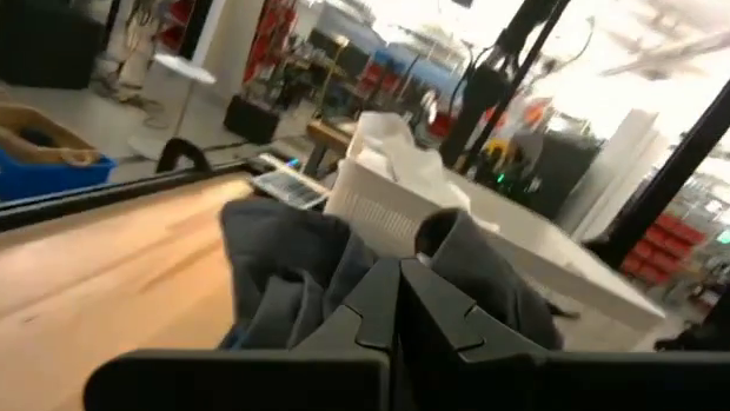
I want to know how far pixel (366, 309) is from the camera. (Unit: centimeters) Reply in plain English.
About 7.2 cm from the camera.
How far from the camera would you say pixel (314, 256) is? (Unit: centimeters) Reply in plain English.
The depth is 24.4 cm.
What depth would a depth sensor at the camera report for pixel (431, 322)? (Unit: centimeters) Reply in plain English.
Roughly 7.0 cm from the viewpoint.
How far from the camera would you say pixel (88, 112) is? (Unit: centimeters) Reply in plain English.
It's 303.4 cm away.
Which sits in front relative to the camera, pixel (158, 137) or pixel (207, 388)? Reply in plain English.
I'd say pixel (207, 388).
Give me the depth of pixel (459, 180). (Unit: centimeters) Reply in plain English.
Estimated at 59.1 cm.
